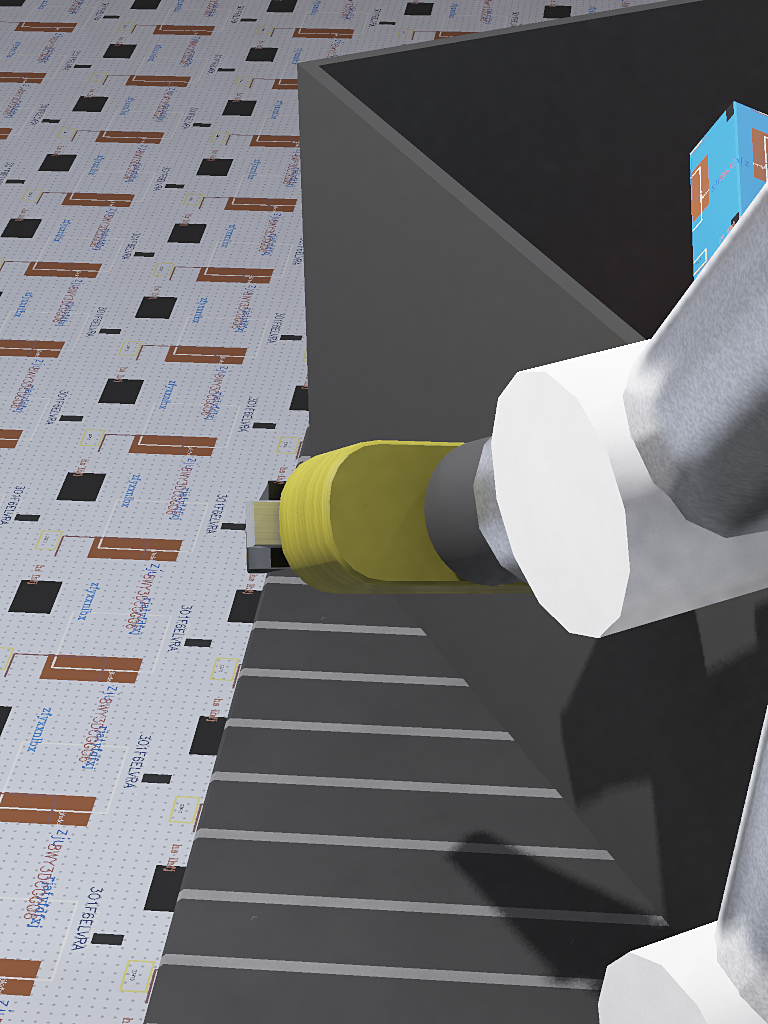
### camera distance: the spot at pixel (666, 585) less than the spot at pixel (722, 669)? Answer in JSON.
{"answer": true}

### Checking: how far is the spot at pixel (442, 422) from the spot at pixel (666, 585)? Give it in m. Answer in JSON.
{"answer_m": 0.361}

### What's the z-distance of the spot at pixel (487, 521) from the camera? Give it in m. Answer in JSON.
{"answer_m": 0.756}

### Need depth of the spot at pixel (442, 422) from the camera. Give it in m. Answer in JSON.
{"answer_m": 1.032}

### Camera distance of the spot at pixel (519, 679)? Give it in m. Answer in JSON.
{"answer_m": 1.017}

### closer one? the spot at pixel (141, 956) / the spot at pixel (644, 183)
Answer in JSON.
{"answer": "spot at pixel (644, 183)"}

### Could you work out the distance between the spot at pixel (487, 521) and the spot at pixel (644, 183)? Give it in m. Answer in JSON.
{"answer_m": 0.476}

### how far is it the spot at pixel (141, 956) to the spot at pixel (722, 669)
Give it in m. Answer in JSON.
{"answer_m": 1.107}

